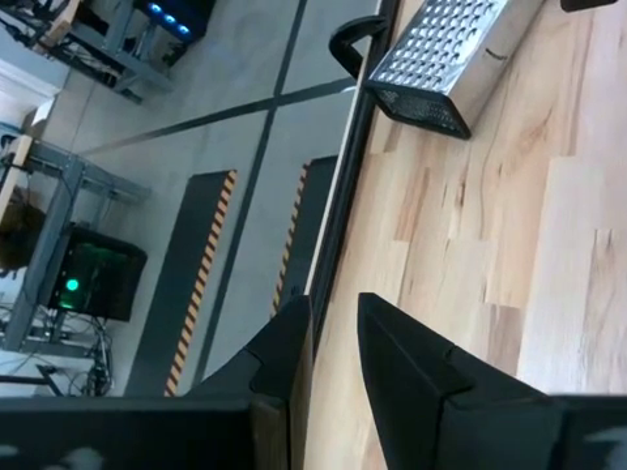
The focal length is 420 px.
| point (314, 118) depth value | 206 centimetres. |
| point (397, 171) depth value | 54 centimetres. |
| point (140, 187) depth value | 318 centimetres. |
